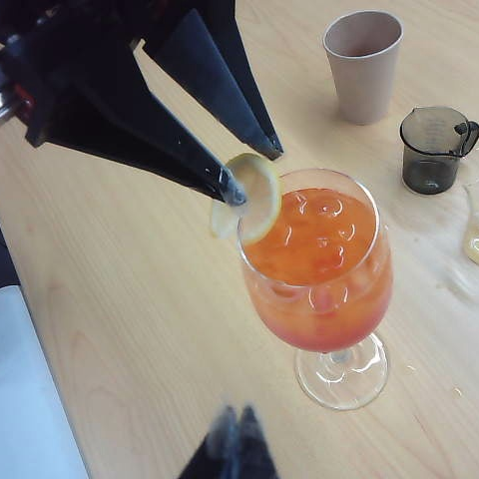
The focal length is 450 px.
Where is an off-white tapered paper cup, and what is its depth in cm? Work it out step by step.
Location: (361, 40)
Edges: (331, 67), (394, 67)
Apparent span = 394 − 331 = 63 px
True span ≈ 6.1 cm
Distance = focal length × true span ÷ apparent span = 450 × 6.1 ÷ 63 = 43.6 cm
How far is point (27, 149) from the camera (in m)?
0.590
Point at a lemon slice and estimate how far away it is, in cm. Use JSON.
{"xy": [252, 170], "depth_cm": 21.4}
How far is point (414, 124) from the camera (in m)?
0.420
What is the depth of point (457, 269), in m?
0.394
